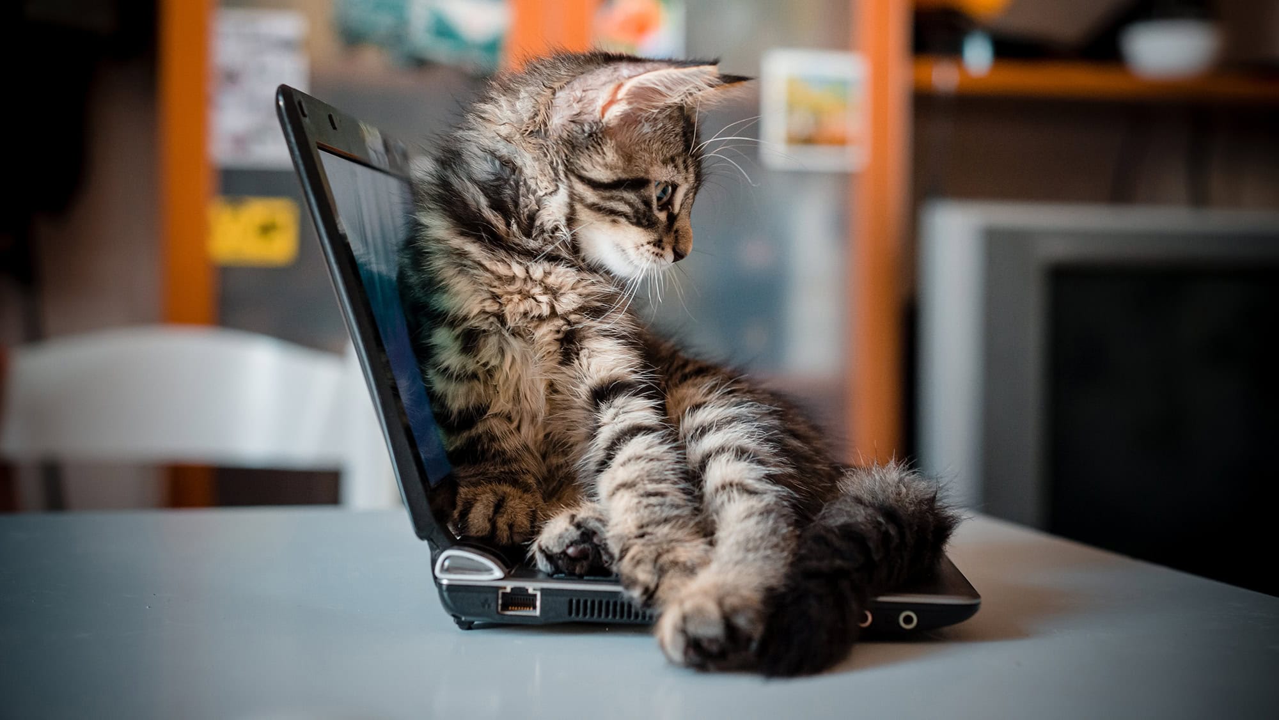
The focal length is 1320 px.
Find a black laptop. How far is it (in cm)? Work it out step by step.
Position in the image: (403, 408)
Edge pixels: (280, 86), (868, 628)
Apparent span = √((868 - 280)² + (628 - 86)²) = 800 px
True span ≈ 27.2 cm
Depth = focal length × true span / apparent span = 1320 × 27.2 / 800 = 44.9 cm
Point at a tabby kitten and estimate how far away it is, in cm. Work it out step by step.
Position in the image: (627, 390)
Edge pixels: (473, 109), (806, 671)
Apparent span = √((806 - 473)² + (671 - 109)²) = 653 px
True span ≈ 25.9 cm
Depth = focal length × true span / apparent span = 1320 × 25.9 / 653 = 52.4 cm
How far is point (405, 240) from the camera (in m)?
0.526
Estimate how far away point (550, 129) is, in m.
0.558
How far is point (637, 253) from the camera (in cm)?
56.9
